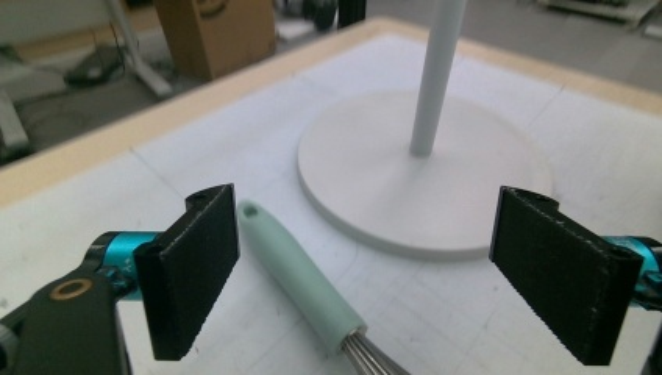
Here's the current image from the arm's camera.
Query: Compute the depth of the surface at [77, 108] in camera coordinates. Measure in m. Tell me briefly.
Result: 1.56 m from the camera.
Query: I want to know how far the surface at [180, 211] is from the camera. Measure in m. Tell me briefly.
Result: 0.26 m or so.
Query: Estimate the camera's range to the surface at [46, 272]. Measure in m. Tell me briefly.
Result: Close to 0.22 m.
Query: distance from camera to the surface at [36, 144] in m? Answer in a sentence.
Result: The depth is 1.37 m.
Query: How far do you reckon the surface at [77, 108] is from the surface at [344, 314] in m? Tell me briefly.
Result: Looks like 1.87 m.
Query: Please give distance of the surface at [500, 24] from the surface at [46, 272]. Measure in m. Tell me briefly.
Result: Somewhere around 2.86 m.
